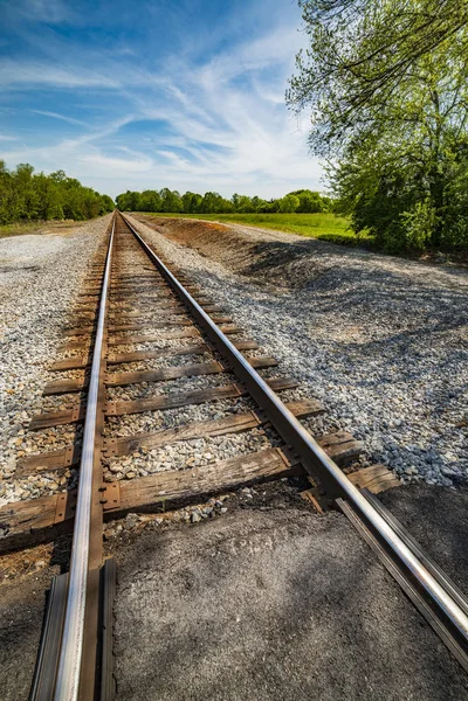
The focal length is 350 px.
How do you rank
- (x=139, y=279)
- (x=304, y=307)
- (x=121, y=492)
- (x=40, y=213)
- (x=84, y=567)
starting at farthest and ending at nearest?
(x=40, y=213)
(x=139, y=279)
(x=304, y=307)
(x=121, y=492)
(x=84, y=567)

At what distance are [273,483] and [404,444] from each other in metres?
1.16

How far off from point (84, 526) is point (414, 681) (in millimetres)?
1711

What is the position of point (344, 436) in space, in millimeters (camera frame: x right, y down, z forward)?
(904, 703, 2893)

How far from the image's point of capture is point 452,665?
4.59ft

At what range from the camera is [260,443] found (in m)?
2.89

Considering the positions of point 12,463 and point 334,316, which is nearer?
point 12,463

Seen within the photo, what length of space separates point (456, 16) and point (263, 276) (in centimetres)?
672

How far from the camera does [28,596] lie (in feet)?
5.72

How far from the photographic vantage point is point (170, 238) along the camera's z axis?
24547 mm

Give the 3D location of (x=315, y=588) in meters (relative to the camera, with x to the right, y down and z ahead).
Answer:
(0.39, 1.15, 1.71)

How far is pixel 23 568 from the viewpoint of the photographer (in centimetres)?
194

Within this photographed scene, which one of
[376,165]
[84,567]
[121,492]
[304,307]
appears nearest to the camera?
[84,567]

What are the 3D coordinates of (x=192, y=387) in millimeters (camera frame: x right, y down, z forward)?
(-445, 395, 3789)

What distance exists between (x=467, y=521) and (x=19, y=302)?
805 centimetres

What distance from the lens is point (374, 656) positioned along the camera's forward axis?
144 centimetres

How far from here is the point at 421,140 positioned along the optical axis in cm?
1263

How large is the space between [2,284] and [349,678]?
425 inches

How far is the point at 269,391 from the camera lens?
337 centimetres

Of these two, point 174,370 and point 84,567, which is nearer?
point 84,567

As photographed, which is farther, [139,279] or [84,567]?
[139,279]

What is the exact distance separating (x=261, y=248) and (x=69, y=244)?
1207 cm

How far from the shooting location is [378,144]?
1243 centimetres
